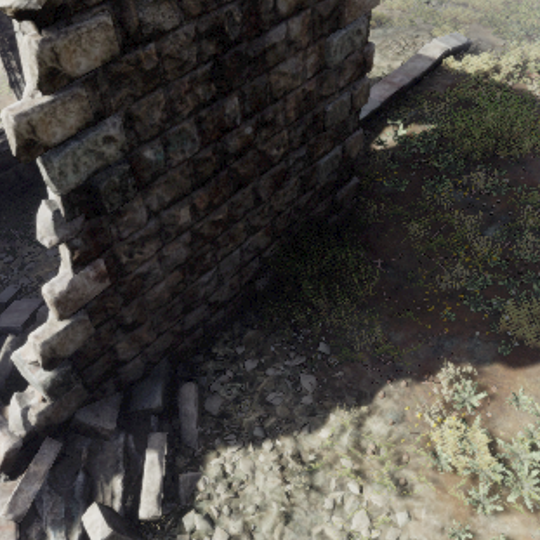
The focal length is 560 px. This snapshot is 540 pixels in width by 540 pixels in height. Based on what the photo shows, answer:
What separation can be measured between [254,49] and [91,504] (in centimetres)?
476

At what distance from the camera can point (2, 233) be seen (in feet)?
30.7

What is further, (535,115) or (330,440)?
(535,115)

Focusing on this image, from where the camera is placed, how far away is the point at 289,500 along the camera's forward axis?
19.0 feet

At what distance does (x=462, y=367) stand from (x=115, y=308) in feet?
12.8

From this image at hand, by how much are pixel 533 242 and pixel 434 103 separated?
376 centimetres

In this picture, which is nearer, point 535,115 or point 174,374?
point 174,374

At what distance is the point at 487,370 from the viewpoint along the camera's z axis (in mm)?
6350

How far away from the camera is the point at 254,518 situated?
5.70m

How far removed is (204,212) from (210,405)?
235 cm

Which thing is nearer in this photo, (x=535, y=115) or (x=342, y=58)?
(x=342, y=58)

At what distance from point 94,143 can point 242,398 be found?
372 centimetres

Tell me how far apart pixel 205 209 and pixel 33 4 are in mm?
2882

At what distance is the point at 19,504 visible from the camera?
5.22m

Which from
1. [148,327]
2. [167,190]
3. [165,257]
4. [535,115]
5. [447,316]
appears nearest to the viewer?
[167,190]

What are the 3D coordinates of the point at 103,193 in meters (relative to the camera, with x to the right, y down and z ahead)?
(-1.40, -0.64, 4.52)

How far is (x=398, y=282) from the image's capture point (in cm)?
757

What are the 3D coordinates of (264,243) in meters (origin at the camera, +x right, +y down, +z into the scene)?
(-0.09, -0.36, 7.25)

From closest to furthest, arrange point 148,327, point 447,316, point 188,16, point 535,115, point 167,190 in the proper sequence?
1. point 188,16
2. point 167,190
3. point 148,327
4. point 447,316
5. point 535,115

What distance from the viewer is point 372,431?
6.19 meters

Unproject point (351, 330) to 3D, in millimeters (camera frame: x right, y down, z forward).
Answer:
(1014, 751, 7165)

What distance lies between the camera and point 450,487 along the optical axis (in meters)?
5.45

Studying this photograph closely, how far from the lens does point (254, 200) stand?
6541 mm
